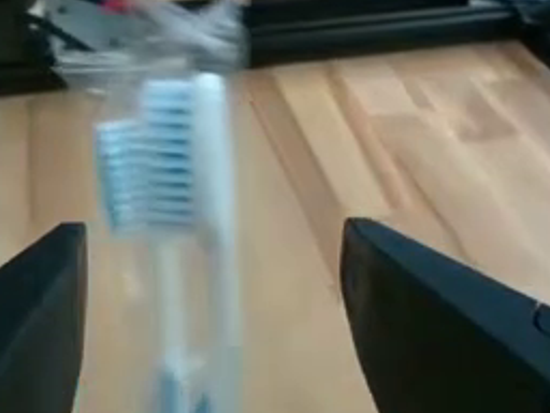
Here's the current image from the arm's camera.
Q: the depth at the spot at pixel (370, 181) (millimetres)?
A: 399 millimetres
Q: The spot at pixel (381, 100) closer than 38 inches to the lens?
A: yep
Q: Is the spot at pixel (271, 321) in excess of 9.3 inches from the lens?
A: yep
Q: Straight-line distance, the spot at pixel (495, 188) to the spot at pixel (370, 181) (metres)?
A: 0.066 metres
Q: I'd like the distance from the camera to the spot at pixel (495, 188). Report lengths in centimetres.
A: 40.2 centimetres
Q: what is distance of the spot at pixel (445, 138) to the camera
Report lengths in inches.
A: 17.0 inches
